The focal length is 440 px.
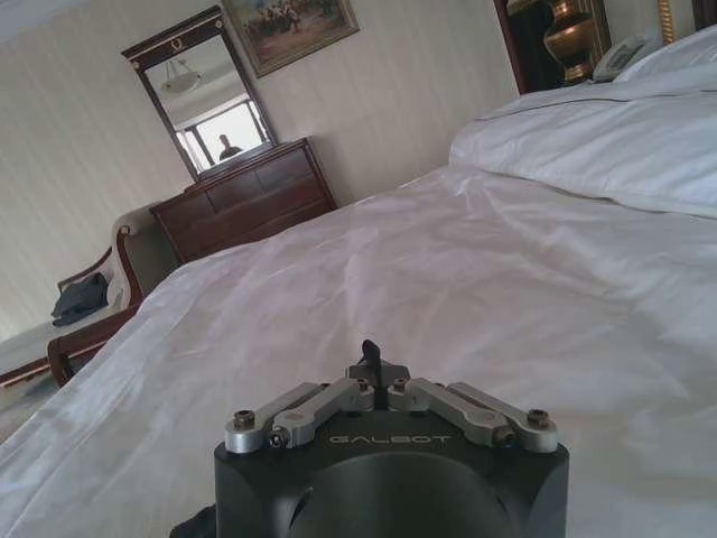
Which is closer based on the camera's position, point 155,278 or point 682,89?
point 682,89

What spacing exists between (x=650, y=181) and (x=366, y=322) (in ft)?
1.331

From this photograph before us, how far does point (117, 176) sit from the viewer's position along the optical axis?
330.6 centimetres

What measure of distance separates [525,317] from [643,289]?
11.3cm

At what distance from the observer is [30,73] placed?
306.6 centimetres

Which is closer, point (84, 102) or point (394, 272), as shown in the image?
point (394, 272)

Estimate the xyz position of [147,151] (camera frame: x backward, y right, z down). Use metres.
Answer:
(-3.263, -1.545, -0.906)

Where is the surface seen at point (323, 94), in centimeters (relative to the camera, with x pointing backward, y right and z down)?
(-319.9, -22.4, -130.3)

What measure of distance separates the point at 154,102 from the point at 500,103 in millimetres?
2519

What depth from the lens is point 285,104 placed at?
10.531ft

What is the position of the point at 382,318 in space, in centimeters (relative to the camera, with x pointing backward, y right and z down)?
(-58.3, 3.8, 6.1)

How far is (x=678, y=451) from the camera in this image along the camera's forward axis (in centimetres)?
26.6

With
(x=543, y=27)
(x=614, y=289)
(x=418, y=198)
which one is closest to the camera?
(x=614, y=289)

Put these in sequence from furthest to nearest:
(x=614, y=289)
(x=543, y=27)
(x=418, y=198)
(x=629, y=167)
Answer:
(x=543, y=27) → (x=418, y=198) → (x=629, y=167) → (x=614, y=289)

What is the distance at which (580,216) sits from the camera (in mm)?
628

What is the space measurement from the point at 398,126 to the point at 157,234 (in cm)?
193.6

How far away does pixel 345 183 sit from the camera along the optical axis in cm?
339.8

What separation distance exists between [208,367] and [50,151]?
134.99 inches

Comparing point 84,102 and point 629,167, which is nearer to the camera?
point 629,167

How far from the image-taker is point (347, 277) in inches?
30.52

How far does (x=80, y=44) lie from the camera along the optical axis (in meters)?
3.024

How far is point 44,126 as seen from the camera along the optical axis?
3173 millimetres

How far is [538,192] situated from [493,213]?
88mm
